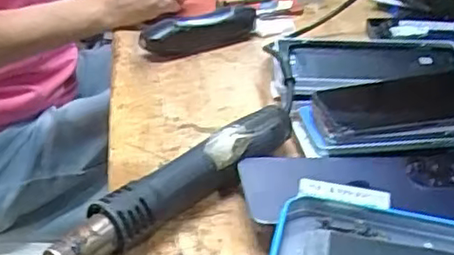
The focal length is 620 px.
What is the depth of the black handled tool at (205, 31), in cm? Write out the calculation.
Opposite edges: (138, 43), (258, 21)
Real span parallel to the image plane: about 13.6 cm
Span in pixels = sqrt((258 - 138)^2 + (43 - 21)^2) = 122 px
Depth = focal length * real span / span in pixels = 620 * 13.6 / 122 = 69.1 cm
